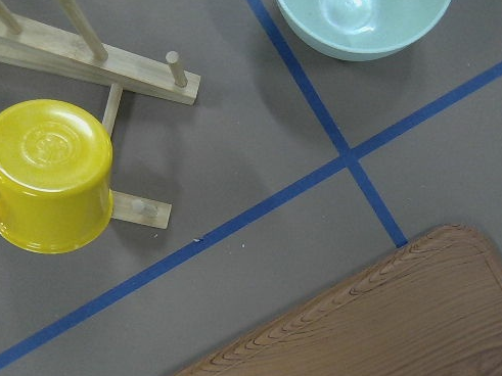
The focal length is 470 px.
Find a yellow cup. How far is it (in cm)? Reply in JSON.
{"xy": [43, 184], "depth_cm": 25.0}
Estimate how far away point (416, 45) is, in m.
0.384
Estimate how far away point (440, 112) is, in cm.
38.0
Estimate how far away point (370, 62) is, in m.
0.381
